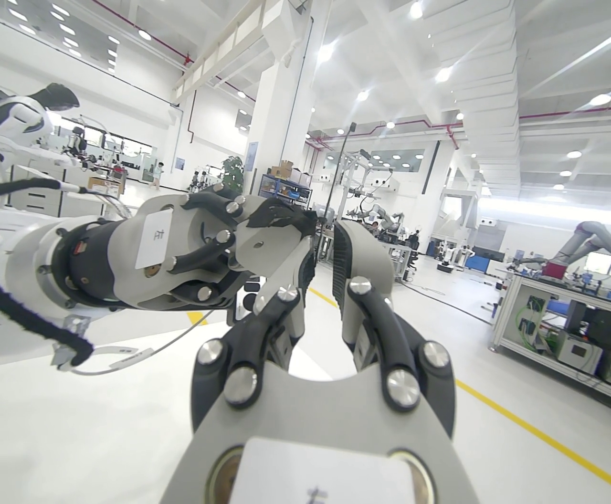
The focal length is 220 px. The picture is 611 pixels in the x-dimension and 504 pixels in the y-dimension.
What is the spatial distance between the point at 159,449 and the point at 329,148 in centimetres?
796.5

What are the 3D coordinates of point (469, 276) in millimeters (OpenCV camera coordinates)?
(4542, 1268, 6592)

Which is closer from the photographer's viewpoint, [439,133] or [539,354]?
[539,354]

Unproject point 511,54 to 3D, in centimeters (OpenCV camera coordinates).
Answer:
(324.1, -312.3, 365.7)

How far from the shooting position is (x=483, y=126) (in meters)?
5.048

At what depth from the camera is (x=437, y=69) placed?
463.9 cm

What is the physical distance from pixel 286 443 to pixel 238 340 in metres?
0.033

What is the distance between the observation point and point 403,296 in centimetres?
362.9

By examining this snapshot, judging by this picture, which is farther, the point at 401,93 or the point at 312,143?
the point at 312,143

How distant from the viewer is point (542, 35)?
3.635m

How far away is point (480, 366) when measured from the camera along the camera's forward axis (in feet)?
6.677

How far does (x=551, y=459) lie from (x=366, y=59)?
6677mm

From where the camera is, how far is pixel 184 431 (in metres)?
0.325

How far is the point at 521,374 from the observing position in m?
2.076

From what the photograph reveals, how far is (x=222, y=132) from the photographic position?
24.524 feet

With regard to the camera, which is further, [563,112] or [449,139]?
[449,139]

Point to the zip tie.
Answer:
[337,171]

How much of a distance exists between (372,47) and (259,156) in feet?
11.440
